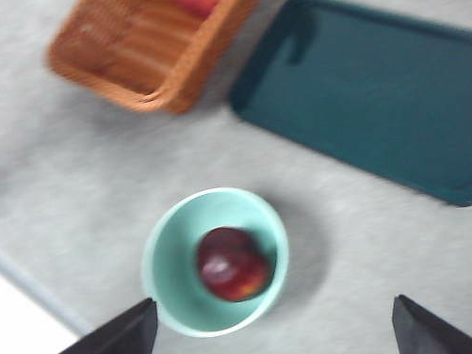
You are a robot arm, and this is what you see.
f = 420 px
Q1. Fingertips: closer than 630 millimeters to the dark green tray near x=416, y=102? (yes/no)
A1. yes

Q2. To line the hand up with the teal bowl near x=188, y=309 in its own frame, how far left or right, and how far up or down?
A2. left by 69 millimeters, then down by 126 millimeters

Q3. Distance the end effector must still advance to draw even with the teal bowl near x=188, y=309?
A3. 183 millimeters

